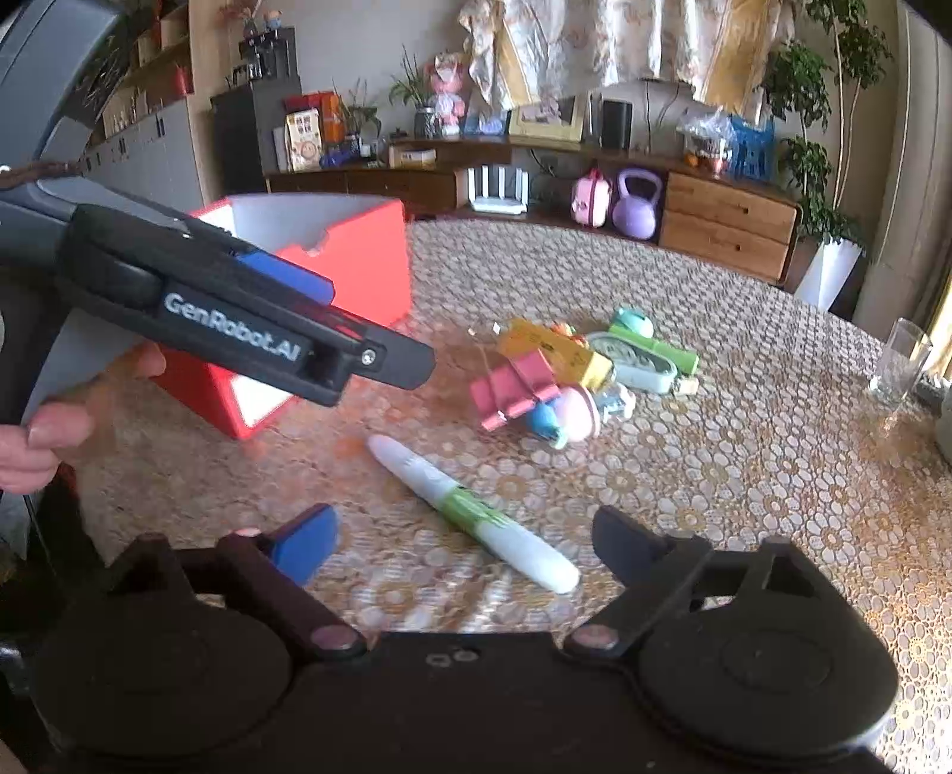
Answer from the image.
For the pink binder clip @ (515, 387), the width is 3 centimetres.
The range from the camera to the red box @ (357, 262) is 32 centimetres.
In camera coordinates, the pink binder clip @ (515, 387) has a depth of 26 centimetres.
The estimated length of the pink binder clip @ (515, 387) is 5 centimetres.
